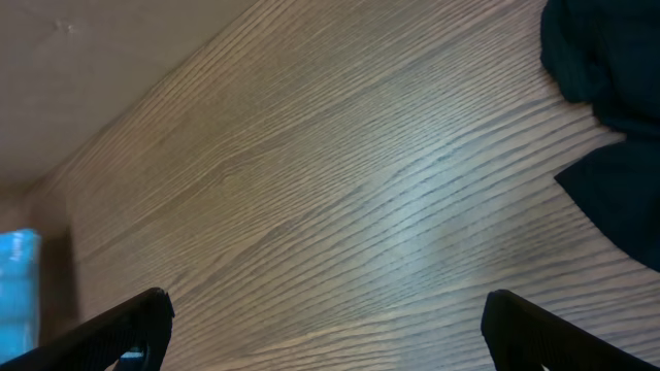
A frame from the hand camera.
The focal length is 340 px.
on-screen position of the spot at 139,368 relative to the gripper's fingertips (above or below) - below
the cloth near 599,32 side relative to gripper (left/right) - right
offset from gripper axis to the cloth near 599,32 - right by 197 millimetres; up by 72 millimetres
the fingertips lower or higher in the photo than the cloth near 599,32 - lower
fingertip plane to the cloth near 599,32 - 195 millimetres
